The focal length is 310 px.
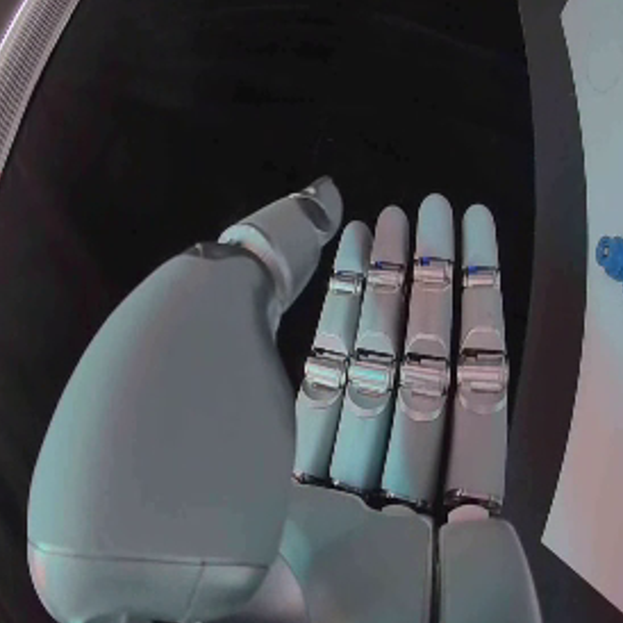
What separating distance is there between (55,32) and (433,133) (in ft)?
4.97

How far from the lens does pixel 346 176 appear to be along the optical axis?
1.832ft

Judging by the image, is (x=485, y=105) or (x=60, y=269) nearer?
(x=485, y=105)

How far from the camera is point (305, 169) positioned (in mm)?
575

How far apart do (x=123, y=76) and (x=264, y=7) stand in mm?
455

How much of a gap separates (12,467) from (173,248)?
33.09 inches

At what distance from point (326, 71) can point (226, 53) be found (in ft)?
0.87

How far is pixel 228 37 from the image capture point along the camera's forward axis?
2.111 ft

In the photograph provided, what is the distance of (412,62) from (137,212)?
2.233ft

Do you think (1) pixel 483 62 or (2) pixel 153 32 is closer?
(1) pixel 483 62

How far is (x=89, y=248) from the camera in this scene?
0.67 m

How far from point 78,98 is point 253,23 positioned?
0.65 meters

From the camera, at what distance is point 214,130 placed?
625mm

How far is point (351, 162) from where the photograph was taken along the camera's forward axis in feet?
1.83

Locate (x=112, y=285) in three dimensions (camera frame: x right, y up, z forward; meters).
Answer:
(-0.480, 0.050, 0.646)

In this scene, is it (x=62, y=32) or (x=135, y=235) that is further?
(x=62, y=32)

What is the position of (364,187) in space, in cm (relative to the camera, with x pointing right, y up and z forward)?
(10.1, 18.1, 55.0)

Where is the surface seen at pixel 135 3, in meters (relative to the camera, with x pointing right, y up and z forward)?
(-0.576, 0.861, 0.740)

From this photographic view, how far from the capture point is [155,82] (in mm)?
676

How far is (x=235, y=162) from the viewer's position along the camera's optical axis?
1.993 feet

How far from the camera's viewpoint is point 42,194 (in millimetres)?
733
